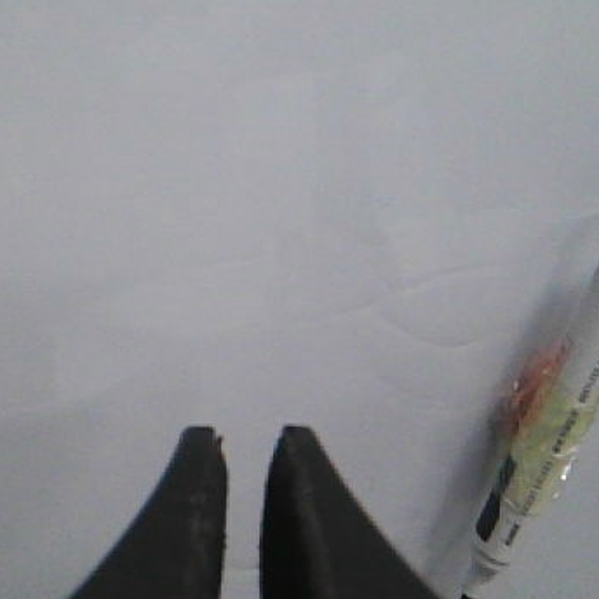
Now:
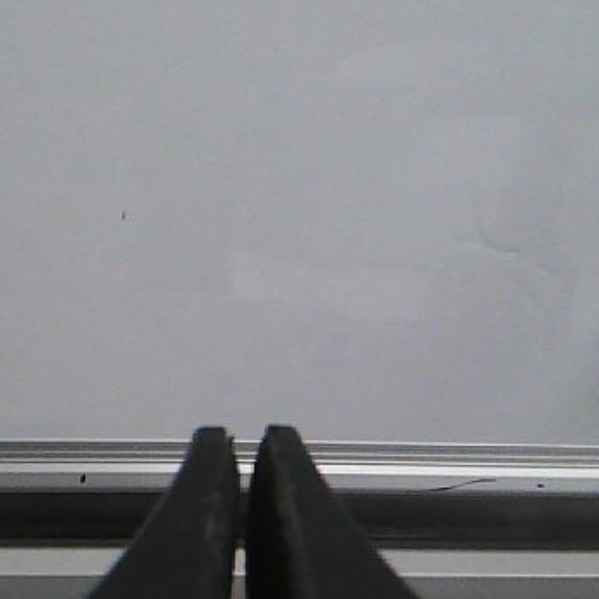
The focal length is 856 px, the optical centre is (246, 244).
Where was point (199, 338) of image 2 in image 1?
out of view
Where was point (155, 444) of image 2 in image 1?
out of view
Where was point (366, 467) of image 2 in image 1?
out of view
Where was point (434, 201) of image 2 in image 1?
hidden
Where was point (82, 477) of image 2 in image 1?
out of view
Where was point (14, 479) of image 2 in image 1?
out of view
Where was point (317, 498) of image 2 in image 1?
on the gripper
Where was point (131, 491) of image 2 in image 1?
out of view
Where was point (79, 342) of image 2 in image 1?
out of view
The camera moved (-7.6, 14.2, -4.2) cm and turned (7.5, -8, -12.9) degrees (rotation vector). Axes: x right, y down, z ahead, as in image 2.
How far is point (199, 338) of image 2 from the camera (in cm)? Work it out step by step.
Same point in image 1: out of view, so can't triangulate
Depth by eye ≈ 29.3 cm
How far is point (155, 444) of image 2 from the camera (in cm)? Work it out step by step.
Same point in image 1: out of view, so can't triangulate
Depth by eye ≈ 30.8 cm
